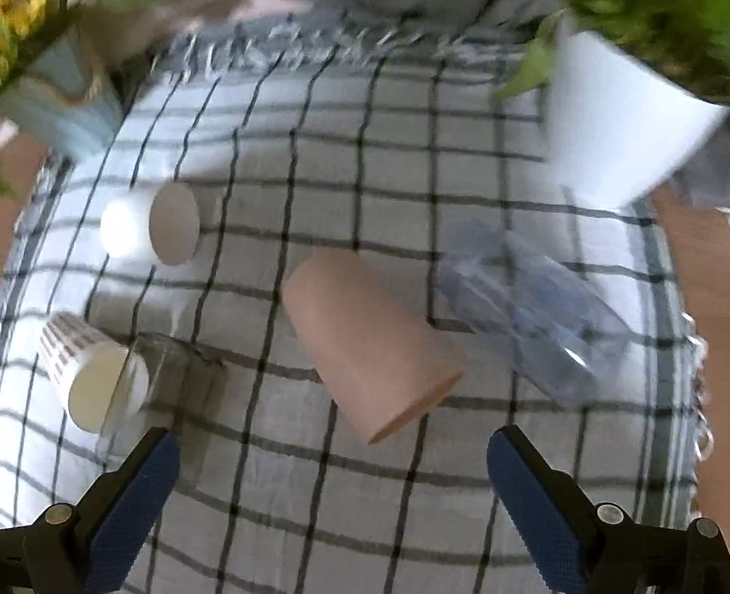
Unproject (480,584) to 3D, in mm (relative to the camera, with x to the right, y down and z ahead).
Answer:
(82, 190, 208)

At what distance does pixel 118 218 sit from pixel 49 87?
19.3 cm

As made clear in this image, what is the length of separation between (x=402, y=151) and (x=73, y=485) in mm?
413

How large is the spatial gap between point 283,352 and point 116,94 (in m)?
0.40

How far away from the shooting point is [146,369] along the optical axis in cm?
26.5

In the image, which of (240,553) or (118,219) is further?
(118,219)

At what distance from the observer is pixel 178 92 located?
1.321 feet

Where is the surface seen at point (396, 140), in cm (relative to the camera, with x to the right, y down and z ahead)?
(3.0, -14.2, 34.1)

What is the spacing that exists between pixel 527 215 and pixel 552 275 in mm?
108

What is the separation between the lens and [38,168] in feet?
1.30

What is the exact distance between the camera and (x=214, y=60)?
1.299ft

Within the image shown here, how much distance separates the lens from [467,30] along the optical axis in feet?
1.14

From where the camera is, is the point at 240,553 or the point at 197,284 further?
the point at 197,284

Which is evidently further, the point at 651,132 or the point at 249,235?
the point at 249,235

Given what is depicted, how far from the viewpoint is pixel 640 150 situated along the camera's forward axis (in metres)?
0.22

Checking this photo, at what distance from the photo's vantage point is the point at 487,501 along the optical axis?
0.756ft

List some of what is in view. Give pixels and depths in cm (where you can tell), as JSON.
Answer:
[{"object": "pink cup", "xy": [373, 347], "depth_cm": 20.7}, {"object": "white cup", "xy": [150, 227], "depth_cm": 25.5}, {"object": "glass", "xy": [173, 385]}, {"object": "clear blue cup", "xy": [534, 314]}]

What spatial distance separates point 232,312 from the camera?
0.29 meters
